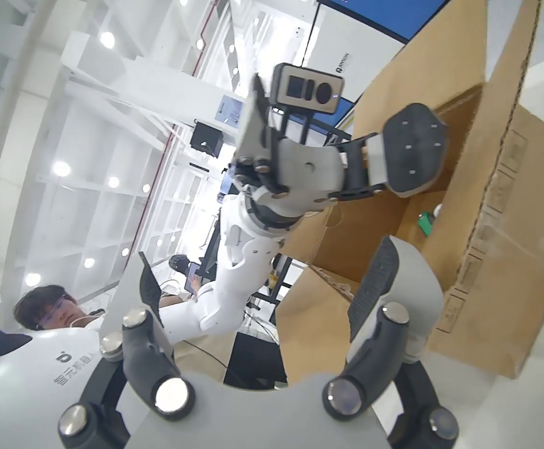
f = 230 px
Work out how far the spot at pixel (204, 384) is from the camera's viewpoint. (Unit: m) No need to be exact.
0.06 meters
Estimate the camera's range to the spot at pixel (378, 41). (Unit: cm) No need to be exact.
246 centimeters
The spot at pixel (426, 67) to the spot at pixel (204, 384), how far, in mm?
368 millimeters
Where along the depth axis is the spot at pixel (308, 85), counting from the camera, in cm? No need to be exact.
22 centimeters
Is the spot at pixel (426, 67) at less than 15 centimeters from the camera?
Nope
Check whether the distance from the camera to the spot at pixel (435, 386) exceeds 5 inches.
Yep
